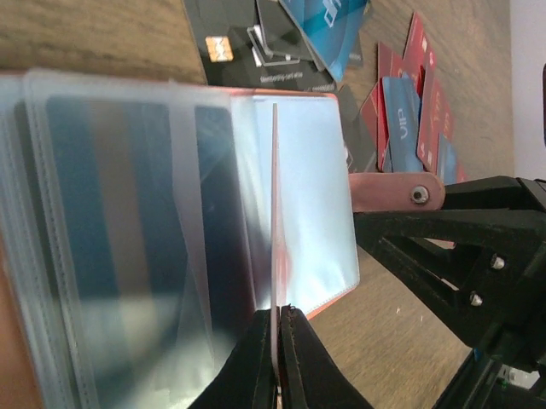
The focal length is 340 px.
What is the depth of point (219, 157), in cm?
12.0
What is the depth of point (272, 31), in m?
0.145
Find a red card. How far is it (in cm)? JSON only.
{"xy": [420, 55], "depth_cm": 27.2}
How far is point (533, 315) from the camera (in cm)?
13.7
